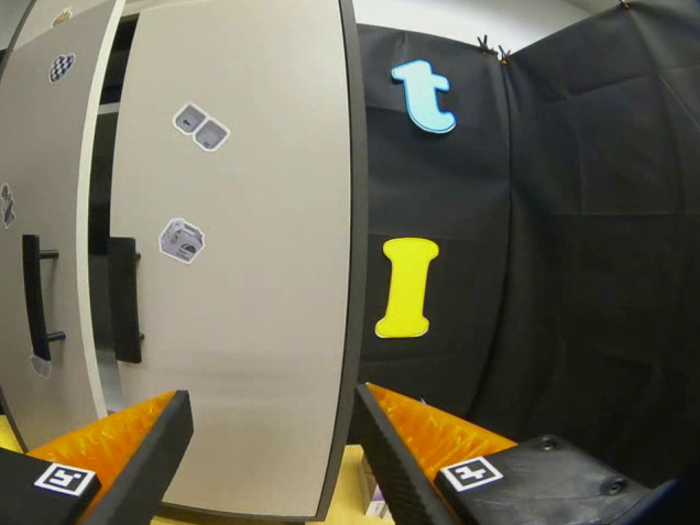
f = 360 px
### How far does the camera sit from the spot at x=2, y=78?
22.1 centimeters

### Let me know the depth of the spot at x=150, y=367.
31.1 centimeters

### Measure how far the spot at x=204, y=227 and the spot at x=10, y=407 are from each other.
42.4 centimeters

